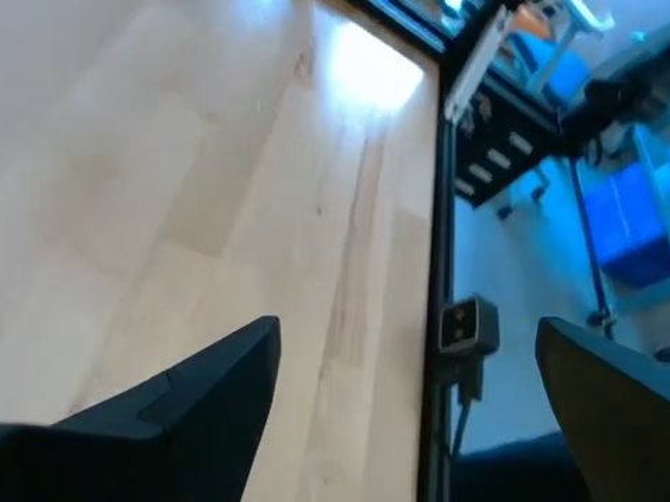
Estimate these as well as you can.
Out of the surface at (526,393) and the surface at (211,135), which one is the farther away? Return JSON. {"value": "surface at (526,393)"}
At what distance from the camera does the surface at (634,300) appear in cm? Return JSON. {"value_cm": 206.9}
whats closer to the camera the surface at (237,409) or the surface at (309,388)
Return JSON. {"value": "surface at (237,409)"}
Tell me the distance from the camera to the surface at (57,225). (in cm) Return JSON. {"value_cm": 29.0}
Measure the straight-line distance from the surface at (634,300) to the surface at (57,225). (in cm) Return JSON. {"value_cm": 241.8}
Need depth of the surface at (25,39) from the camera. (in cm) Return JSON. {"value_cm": 33.7}
